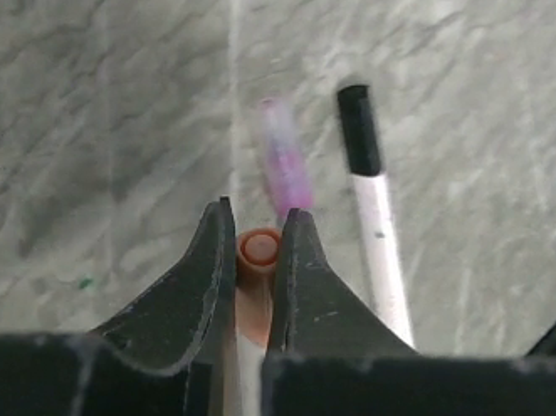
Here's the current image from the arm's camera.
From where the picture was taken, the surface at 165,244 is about 19.7cm away.
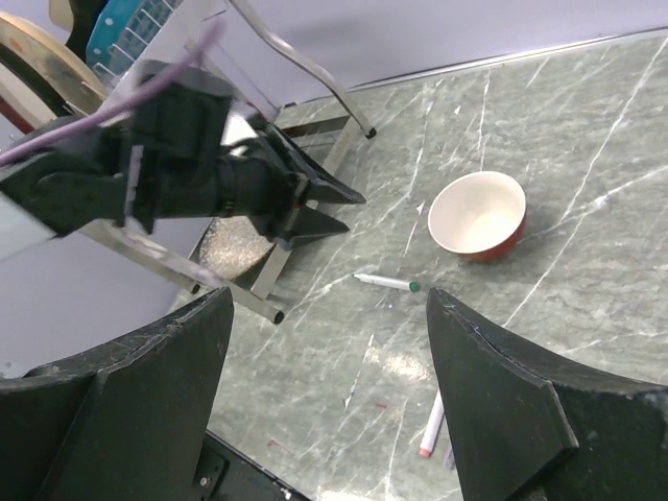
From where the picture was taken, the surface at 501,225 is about 50.5cm away.
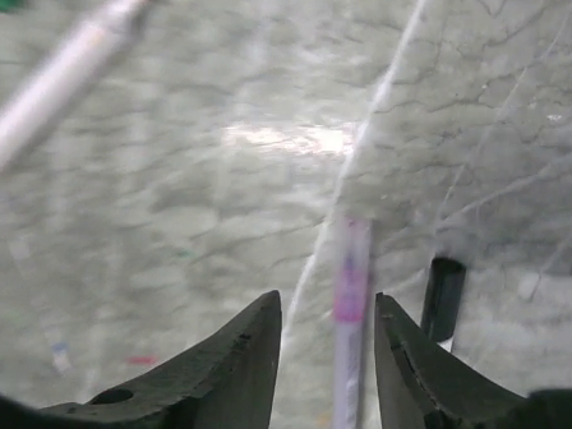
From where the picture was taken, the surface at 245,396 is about 10.3cm away.
